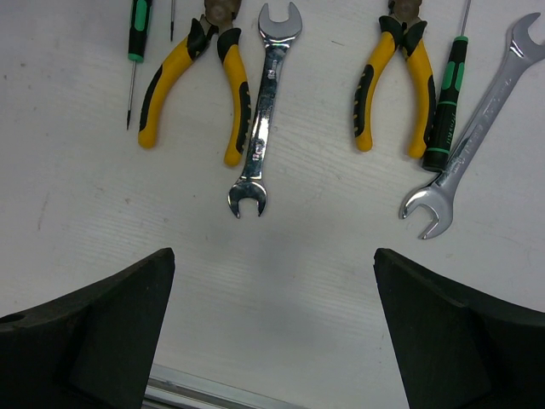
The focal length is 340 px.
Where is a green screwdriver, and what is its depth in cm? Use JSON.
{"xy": [140, 12], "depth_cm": 22.9}
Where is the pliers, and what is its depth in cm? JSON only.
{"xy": [402, 27], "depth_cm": 23.7}
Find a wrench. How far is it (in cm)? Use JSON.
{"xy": [278, 34], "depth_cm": 24.0}
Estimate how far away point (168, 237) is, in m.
0.249
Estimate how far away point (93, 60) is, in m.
0.241
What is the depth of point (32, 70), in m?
0.240
